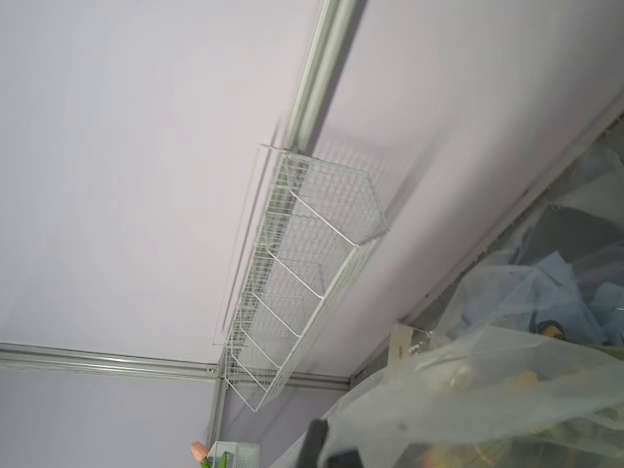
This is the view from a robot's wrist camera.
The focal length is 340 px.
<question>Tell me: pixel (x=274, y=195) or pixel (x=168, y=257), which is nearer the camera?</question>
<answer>pixel (x=274, y=195)</answer>
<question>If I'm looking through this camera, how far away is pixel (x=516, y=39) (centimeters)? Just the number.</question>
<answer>39.4</answer>
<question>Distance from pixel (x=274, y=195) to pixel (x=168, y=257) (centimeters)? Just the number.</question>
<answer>26.0</answer>
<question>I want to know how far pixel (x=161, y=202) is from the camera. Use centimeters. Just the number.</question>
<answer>56.2</answer>
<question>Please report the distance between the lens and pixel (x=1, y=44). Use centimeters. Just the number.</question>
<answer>40.2</answer>
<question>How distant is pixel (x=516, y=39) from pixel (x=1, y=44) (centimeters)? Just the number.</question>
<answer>57.9</answer>
